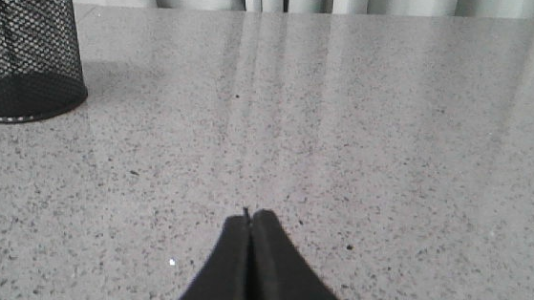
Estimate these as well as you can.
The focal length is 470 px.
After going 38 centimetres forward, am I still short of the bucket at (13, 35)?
no
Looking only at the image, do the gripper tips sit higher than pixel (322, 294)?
Yes.
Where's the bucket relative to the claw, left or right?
My answer: left.
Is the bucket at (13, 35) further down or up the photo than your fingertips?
In the photo, the bucket at (13, 35) appears further up.
